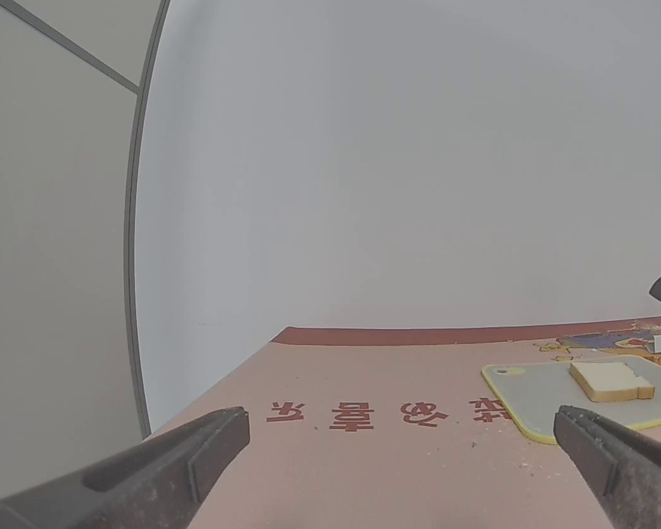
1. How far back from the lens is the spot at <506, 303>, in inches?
About 24.8 in.
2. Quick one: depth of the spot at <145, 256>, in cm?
I'd estimate 75.2 cm.
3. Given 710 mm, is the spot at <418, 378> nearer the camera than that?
Yes.
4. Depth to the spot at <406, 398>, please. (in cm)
34.3 cm or so.
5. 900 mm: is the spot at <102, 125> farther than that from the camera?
No.
